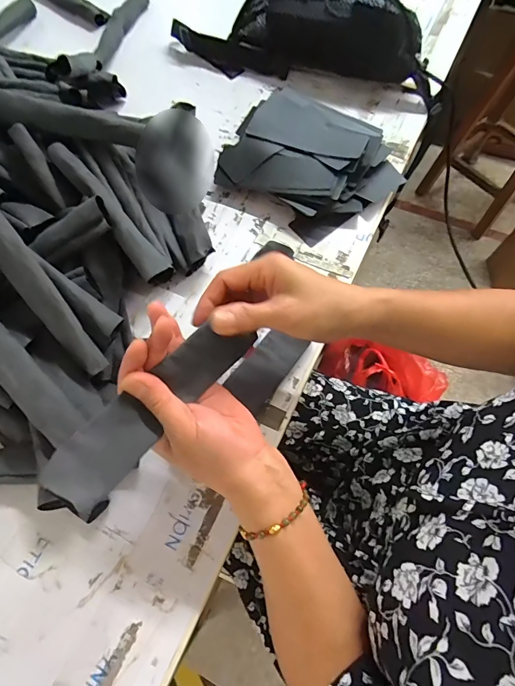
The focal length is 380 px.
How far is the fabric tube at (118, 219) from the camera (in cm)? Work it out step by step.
Edge pixels: (59, 142), (165, 278)
Real size ≈ 17.3 cm
Size in pixels = √((165 − 59)² + (278 − 142)²) = 172 px
Distance from the camera = focal length × real size ÷ size in pixels = 380 × 17.3 ÷ 172 = 38.2 cm
